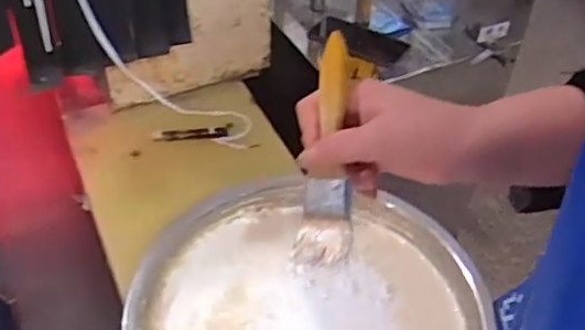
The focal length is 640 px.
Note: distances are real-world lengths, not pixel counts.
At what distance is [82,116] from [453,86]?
889 millimetres

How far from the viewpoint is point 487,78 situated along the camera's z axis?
1512mm

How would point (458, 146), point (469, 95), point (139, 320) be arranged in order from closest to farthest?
point (458, 146) → point (139, 320) → point (469, 95)

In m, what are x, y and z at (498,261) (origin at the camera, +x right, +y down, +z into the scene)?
(0.539, 0.251, 1.669)

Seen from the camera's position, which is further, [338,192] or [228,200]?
[228,200]

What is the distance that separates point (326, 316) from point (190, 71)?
0.466 m

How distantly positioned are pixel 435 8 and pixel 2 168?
0.818 m

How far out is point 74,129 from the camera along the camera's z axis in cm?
91.8

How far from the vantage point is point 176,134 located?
0.913 meters

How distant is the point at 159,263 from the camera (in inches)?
25.25

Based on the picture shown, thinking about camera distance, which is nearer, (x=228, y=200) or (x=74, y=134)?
(x=228, y=200)

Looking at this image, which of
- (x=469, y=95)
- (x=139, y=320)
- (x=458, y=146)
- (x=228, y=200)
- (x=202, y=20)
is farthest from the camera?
(x=469, y=95)

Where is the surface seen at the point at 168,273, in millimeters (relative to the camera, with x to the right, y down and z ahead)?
(-126, 109, 646)

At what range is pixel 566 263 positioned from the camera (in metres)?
0.207

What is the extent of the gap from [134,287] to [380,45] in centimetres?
68.8

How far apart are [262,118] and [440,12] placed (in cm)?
48.7

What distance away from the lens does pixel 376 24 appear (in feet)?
3.939

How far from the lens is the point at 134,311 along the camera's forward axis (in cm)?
59.6

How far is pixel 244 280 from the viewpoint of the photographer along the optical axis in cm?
66.1

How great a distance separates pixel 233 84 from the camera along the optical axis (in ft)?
3.283

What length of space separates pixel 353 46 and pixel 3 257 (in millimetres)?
644

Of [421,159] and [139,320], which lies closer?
[421,159]

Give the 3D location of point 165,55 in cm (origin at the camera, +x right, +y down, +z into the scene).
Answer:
(-18.0, -15.5, 91.1)
